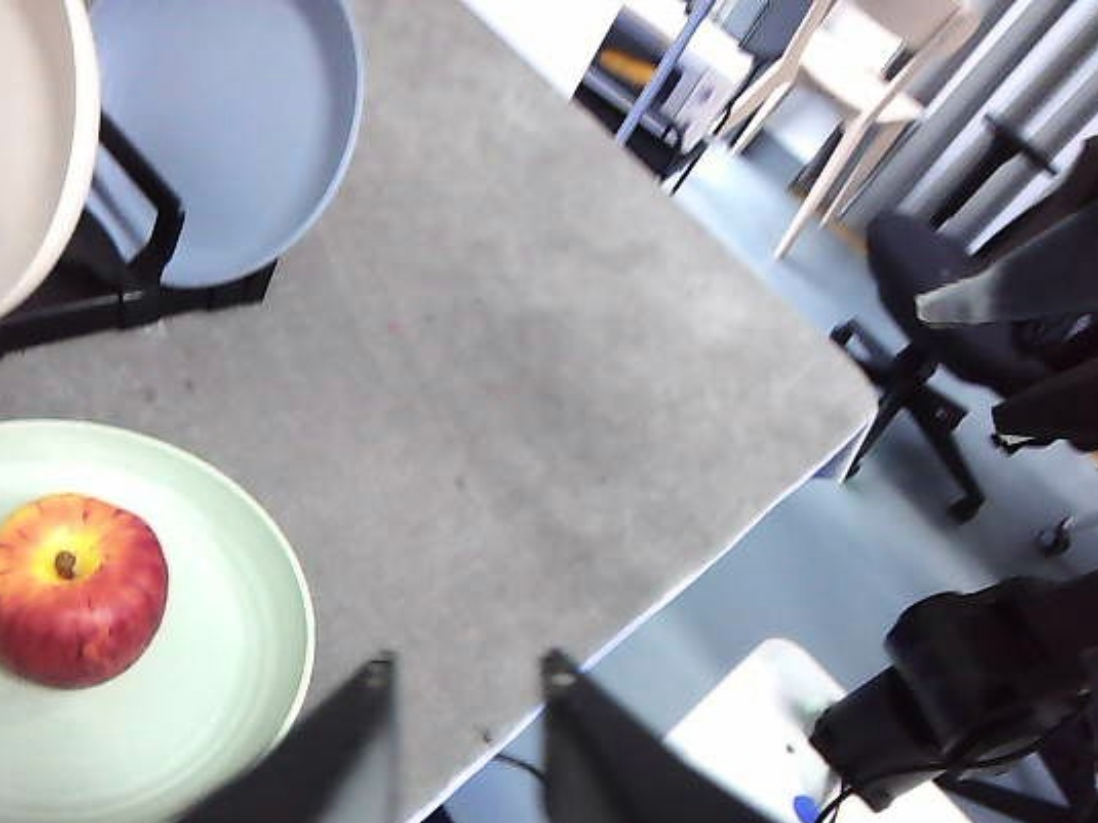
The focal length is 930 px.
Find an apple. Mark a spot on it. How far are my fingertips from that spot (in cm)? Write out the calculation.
Where the fingertips would meet: pixel (468, 681), depth ~ 13.3 cm
Apple: pixel (72, 565), depth ~ 34.8 cm
Ahead = object depth - fingertip depth = 34.8 - 13.3 = 21.5 cm
Right of the fingertips ~ -14.7 cm
Down from the fingertips ~ 0.0 cm
Distance = sqrt(ahead**2 + right**2 + down**2) = sqrt(21.5**2 + (-14.7)**2 + 0.0**2) = 26.0 cm
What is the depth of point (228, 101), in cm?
51.6
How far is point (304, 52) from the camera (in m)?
0.506
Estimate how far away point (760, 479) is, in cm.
70.4
